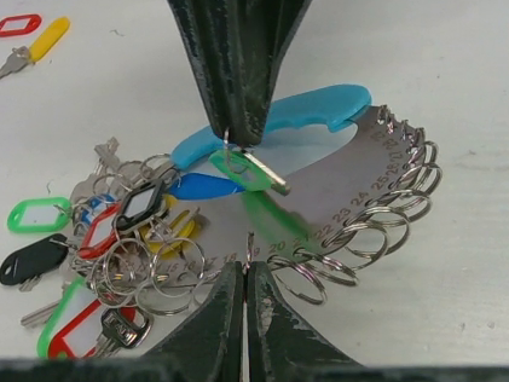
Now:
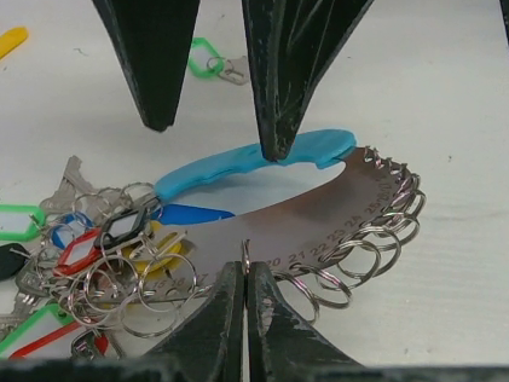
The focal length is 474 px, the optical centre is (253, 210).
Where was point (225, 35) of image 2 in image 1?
out of view
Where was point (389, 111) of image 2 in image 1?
[442, 47]
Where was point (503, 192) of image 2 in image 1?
out of view
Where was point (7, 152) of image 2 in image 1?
[53, 144]
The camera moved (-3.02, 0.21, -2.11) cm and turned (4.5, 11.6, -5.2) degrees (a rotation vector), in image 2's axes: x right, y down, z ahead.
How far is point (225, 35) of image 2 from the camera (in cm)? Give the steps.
In image 1: out of view, so can't triangulate
Estimated depth: about 35.1 cm
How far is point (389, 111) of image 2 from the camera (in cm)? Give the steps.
In image 1: (442, 47)
Lens distortion: small
Without the rotation = (442, 47) rotated by (-4.5, -11.6, 5.2) degrees = (346, 108)
Shift in x = 346 - 389 = -43 px
Pixels from centre = 346 - 253 = 93 px
Depth = (focal length * move right - pixels from centre * move ahead) / shift = (474 * (-3.02) - 93 * (-2.11)) / (-43) = (-1431.48 - (-196.23)) / (-43) = -1235.25 / (-43) = 28.7 cm
